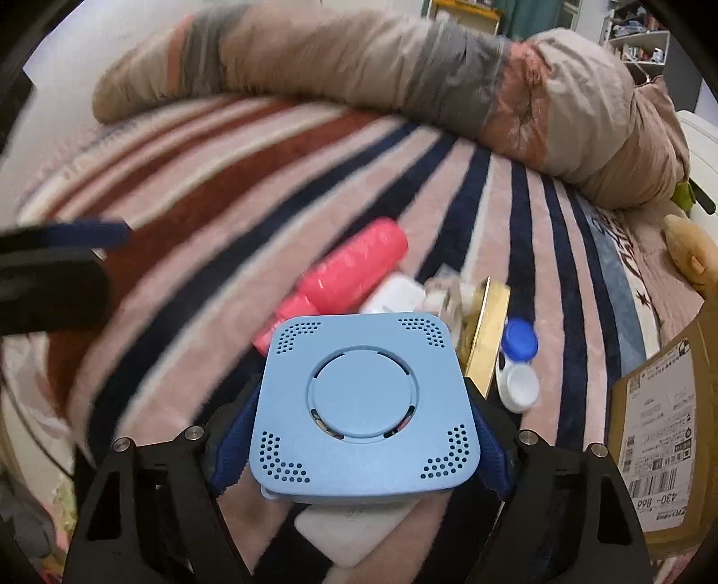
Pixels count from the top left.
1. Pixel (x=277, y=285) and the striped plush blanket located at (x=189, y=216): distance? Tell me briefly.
~122 millimeters
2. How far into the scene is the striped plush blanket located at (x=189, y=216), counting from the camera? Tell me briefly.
Its depth is about 203 millimeters.
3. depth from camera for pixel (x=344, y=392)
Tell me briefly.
Maybe 95 millimeters.
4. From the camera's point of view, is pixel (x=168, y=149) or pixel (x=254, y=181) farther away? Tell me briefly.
My answer is pixel (x=168, y=149).
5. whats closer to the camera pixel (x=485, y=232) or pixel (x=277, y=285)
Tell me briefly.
Pixel (x=277, y=285) sits closer.
